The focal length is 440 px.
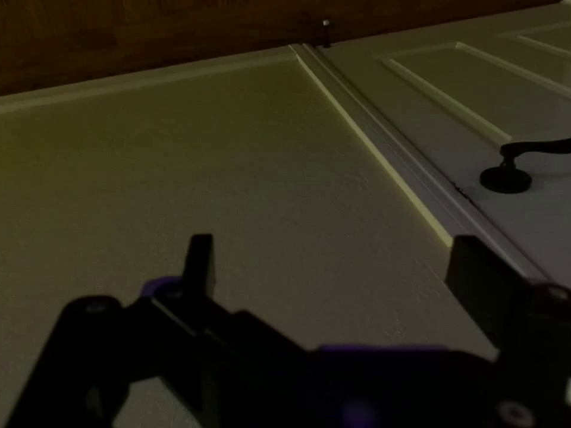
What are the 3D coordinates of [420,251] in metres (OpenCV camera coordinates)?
(0.164, 0.046, 0.546)

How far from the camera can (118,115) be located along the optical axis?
3.455 feet

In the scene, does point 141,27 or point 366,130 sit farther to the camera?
point 141,27

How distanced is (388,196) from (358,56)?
704 mm

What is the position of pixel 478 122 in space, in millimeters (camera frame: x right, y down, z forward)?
(344, -165, 814)

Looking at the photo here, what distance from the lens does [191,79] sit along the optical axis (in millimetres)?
1237

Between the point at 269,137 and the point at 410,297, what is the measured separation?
47.4 centimetres

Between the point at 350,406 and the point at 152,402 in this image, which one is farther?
the point at 152,402

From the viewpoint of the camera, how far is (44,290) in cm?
54.5

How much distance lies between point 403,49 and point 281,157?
666 millimetres

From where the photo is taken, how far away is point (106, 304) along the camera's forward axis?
0.105m

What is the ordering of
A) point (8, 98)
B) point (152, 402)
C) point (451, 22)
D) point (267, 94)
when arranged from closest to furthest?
1. point (152, 402)
2. point (267, 94)
3. point (8, 98)
4. point (451, 22)

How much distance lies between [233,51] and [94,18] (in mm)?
408

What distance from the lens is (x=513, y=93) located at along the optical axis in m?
0.905

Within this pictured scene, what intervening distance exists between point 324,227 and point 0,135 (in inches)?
35.35

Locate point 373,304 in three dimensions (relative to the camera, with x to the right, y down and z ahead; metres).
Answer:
(0.095, 0.098, 0.480)

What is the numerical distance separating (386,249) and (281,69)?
81.6cm

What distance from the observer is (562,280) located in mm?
489

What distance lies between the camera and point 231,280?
0.529m

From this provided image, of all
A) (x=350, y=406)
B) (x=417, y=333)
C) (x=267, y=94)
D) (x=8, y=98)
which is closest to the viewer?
(x=350, y=406)

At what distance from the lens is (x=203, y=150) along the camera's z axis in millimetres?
837

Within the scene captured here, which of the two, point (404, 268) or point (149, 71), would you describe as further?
point (149, 71)

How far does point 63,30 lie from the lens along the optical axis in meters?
1.215
